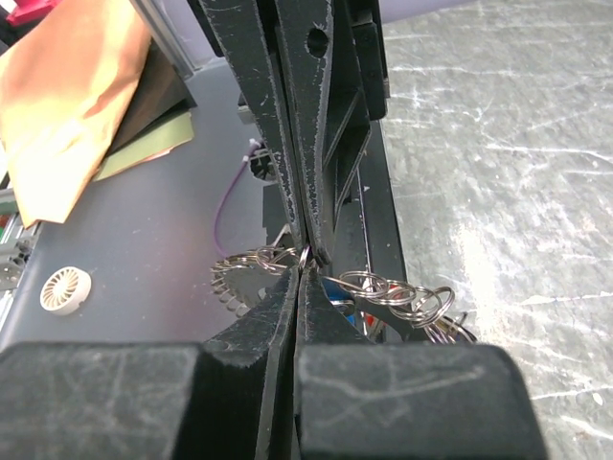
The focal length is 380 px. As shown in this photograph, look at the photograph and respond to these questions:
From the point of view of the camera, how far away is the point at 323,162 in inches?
5.87

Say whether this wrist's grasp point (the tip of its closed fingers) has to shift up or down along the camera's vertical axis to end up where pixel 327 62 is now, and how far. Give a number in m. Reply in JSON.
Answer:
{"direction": "up", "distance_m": 0.076}

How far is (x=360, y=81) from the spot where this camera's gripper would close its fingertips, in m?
0.090

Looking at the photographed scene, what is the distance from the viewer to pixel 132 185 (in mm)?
582

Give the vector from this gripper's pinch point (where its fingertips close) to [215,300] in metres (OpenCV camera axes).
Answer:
(-0.108, 0.065, 0.287)

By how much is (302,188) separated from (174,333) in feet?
1.148

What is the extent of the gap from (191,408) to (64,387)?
11 millimetres

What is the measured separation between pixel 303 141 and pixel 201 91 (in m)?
0.597

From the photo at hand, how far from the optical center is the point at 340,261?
0.425 meters

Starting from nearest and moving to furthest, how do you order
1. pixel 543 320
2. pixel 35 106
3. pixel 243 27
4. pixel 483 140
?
pixel 243 27 < pixel 543 320 < pixel 483 140 < pixel 35 106

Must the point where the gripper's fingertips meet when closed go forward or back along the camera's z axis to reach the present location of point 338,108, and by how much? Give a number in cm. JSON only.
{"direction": "forward", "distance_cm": 1.8}

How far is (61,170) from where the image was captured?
58.0 cm

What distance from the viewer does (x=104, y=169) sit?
24.29 inches

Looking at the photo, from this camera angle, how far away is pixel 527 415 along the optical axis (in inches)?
1.21

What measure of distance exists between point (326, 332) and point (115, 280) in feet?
1.607

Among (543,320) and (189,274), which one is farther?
(189,274)

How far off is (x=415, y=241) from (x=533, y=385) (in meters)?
0.171

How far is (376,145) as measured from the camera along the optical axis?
50.1 centimetres

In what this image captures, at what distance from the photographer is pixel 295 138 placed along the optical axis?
14.2cm

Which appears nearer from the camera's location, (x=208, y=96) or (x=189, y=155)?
(x=189, y=155)

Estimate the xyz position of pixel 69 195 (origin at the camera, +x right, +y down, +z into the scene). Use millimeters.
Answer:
(-368, -49, 561)

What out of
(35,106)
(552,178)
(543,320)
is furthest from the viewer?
(35,106)

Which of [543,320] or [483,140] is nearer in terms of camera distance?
[543,320]

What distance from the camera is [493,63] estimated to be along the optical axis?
0.521 metres

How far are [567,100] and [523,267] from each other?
239mm

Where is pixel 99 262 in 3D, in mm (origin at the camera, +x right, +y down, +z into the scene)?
(-297, 47, 518)

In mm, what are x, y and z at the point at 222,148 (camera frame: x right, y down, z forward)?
(-138, -122, 570)
